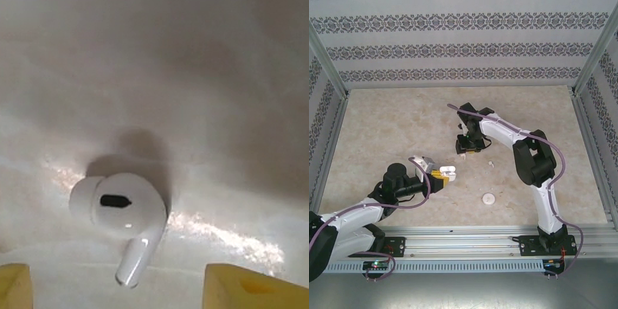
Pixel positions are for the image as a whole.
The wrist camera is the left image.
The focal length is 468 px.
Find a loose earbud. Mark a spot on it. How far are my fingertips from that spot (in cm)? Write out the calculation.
Where the fingertips would meet: at (118, 286), depth ≈ 9.3 cm
Loose earbud: at (118, 216), depth ≈ 10.6 cm
Forward = object depth - fingertip depth = 10.6 - 9.3 = 1.3 cm
Right of the fingertips ≈ 0.0 cm
Down from the fingertips ≈ -1.1 cm
Straight-line distance = sqrt(forward^2 + right^2 + down^2) = sqrt(1.3^2 + 0.0^2 + (-1.1)^2) = 1.7 cm
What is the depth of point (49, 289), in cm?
13.6
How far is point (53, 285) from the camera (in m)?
0.14
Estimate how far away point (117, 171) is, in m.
0.12
